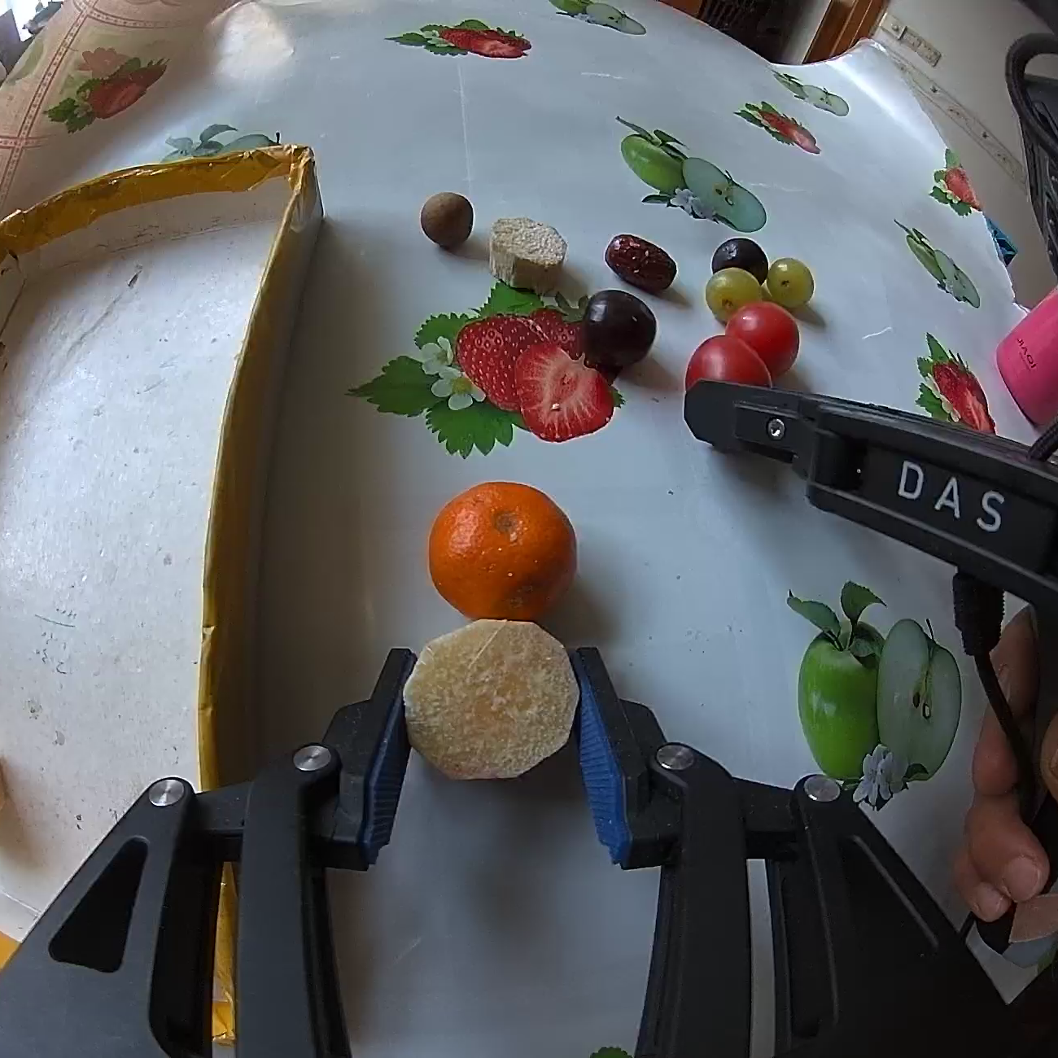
Distance of the pale sugarcane chunk from the lens?
98 millimetres.
How wide does the hand have to open to take the pale sugarcane chunk?
37 millimetres.
From where this photo was taken, how far away is the yellow-rimmed white tray?
100 millimetres.
Depth to the orange mandarin, please.
111 millimetres.
